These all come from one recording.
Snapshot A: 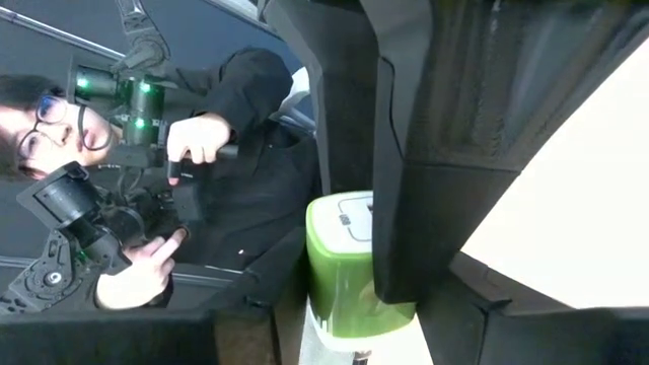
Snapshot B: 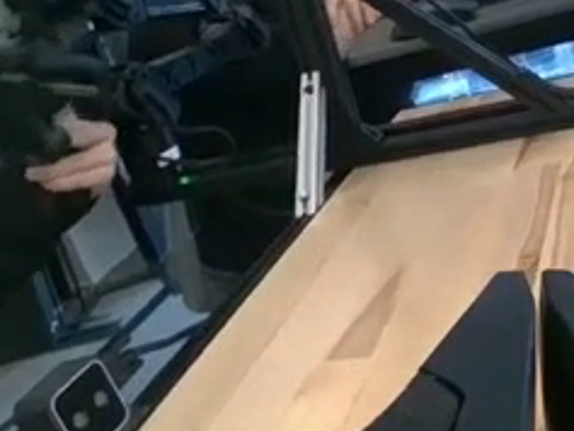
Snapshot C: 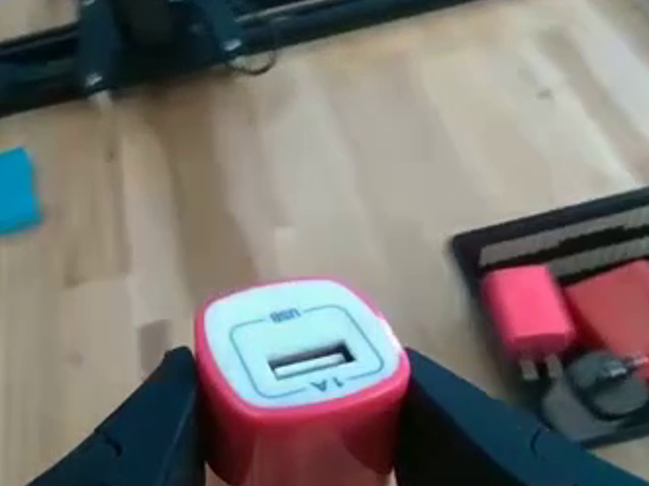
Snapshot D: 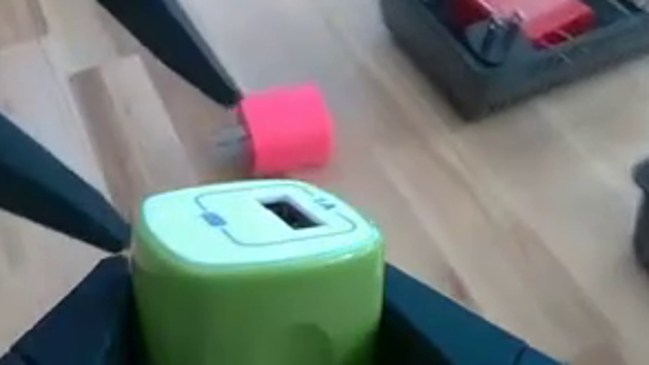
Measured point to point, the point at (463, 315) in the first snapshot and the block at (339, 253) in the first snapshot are 29mm apart.
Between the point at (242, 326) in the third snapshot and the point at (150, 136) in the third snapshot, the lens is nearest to the point at (242, 326) in the third snapshot.
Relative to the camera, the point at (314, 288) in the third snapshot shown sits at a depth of 104mm.
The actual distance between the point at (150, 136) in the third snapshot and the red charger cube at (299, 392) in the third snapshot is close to 403mm.
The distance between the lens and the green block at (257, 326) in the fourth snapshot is 81mm.
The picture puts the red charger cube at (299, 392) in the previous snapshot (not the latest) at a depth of 87mm.
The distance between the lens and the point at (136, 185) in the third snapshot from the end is 971mm.
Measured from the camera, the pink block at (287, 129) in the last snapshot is 343mm away.
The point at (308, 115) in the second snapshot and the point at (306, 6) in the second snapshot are 107mm apart.
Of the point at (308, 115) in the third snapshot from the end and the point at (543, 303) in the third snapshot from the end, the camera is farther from the point at (308, 115) in the third snapshot from the end.
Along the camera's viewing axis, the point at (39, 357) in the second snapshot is 3140mm out.
